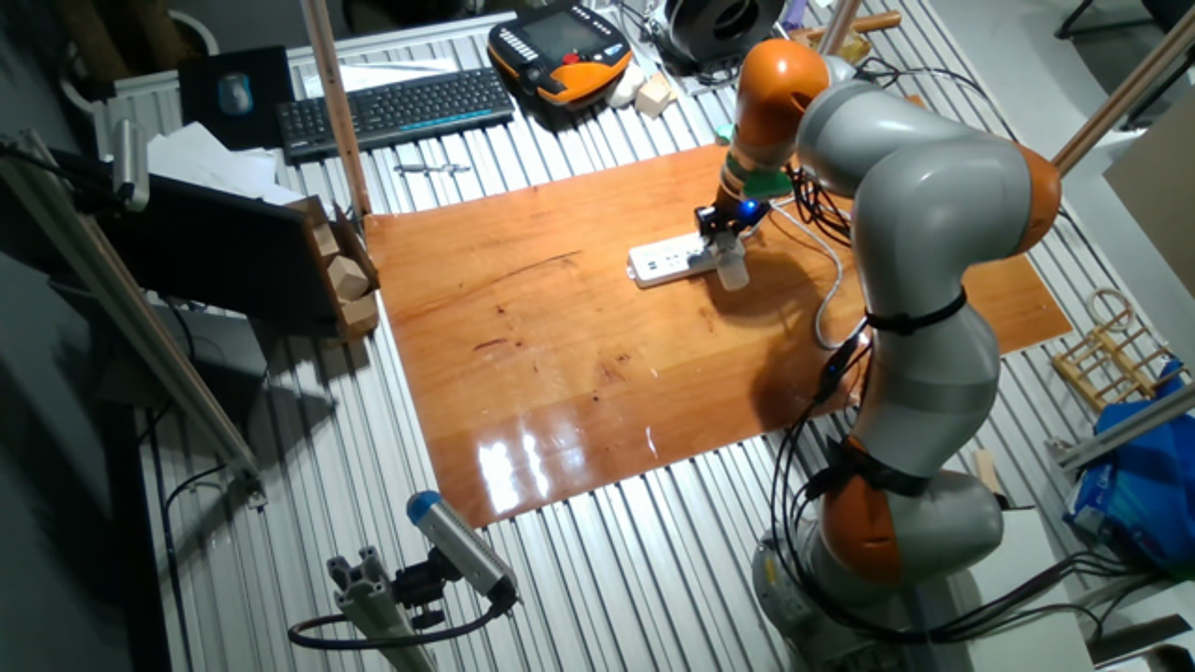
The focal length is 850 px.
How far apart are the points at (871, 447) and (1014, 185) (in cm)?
31.5
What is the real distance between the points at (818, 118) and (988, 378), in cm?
36.3
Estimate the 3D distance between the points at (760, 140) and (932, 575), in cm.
63.3
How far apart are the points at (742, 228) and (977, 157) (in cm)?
67.2
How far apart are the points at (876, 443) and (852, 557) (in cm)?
13.6
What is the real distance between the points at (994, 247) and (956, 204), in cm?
7.1
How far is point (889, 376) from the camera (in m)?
0.933
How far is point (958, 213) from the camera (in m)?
0.828
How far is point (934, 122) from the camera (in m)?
0.956
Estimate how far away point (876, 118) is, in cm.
97.7
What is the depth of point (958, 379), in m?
0.895
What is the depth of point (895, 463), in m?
0.935
